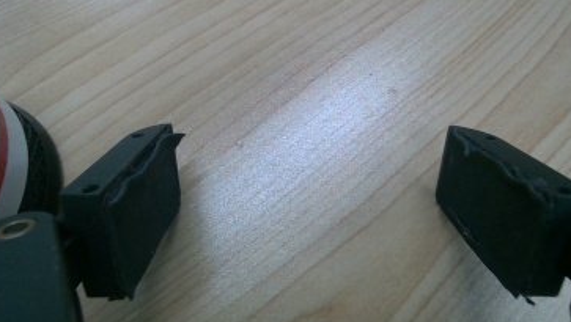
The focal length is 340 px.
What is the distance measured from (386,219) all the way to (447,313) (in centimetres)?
2.9

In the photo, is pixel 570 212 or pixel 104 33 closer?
pixel 570 212

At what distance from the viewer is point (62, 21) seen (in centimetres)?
13.1

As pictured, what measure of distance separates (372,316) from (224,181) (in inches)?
2.23

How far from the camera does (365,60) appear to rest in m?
0.125

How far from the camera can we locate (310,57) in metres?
0.125

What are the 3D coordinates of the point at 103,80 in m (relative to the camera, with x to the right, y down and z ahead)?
(-0.065, -0.028, 0.120)

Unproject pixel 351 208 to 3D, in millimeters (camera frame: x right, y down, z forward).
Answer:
(20, 14, 103)

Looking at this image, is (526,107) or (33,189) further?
(526,107)

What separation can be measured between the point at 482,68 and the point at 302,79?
67mm

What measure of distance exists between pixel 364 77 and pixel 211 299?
0.088 m

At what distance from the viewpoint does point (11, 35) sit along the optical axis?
127 mm

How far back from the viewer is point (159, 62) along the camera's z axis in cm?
12.4

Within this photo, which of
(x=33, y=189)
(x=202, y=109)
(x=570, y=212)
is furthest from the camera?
(x=202, y=109)

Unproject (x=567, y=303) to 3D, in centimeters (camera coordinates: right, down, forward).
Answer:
(7.5, 3.8, 9.1)

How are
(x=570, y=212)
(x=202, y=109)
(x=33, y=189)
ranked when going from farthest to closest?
(x=202, y=109) → (x=33, y=189) → (x=570, y=212)

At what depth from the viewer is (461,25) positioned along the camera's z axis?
0.435 feet

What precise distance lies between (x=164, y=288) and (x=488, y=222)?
0.083 m

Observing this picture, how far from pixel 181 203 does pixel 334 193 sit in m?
0.046

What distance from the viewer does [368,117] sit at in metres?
0.116

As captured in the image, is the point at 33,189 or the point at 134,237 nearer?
the point at 134,237

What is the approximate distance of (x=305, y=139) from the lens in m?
0.112

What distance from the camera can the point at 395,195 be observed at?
10.5 centimetres
